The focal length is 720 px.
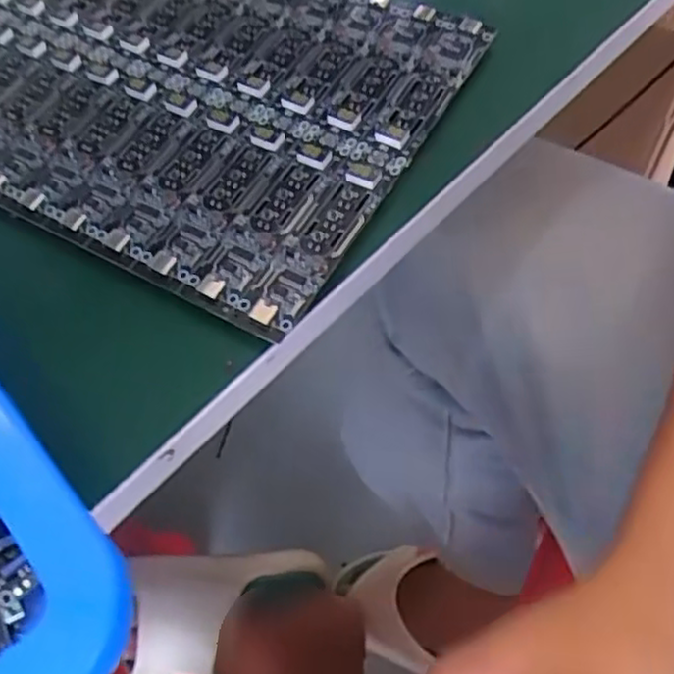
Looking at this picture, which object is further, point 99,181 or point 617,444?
point 617,444

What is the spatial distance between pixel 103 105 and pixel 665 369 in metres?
0.30

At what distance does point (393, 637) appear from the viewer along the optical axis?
725mm

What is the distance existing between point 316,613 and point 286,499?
0.631 feet

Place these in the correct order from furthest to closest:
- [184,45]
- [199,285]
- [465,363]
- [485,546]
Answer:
[485,546], [465,363], [184,45], [199,285]

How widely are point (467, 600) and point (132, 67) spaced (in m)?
0.59

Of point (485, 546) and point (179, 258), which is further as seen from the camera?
point (485, 546)

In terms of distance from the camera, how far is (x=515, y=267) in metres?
0.38

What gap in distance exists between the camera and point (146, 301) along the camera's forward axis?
0.28m

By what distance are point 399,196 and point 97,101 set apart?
5.88 inches

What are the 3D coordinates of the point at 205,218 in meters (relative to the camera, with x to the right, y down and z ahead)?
(-0.053, -0.048, 0.287)

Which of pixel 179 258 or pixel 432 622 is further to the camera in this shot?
pixel 432 622

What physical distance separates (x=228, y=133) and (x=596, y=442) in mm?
247

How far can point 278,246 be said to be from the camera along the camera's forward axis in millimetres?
278

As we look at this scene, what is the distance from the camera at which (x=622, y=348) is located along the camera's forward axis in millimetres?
380

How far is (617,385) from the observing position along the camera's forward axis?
1.261 ft

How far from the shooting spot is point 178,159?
0.30 meters

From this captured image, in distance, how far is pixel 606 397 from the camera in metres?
0.39

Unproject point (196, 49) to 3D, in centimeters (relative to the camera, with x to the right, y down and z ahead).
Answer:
(-6.7, -13.8, 33.7)

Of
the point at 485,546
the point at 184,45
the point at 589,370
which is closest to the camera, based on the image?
the point at 184,45

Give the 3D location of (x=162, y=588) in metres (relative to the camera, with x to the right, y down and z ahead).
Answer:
(-0.165, 0.237, 0.677)

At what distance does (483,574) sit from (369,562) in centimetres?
24.7

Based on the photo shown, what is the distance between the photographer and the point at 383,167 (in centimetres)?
29.7
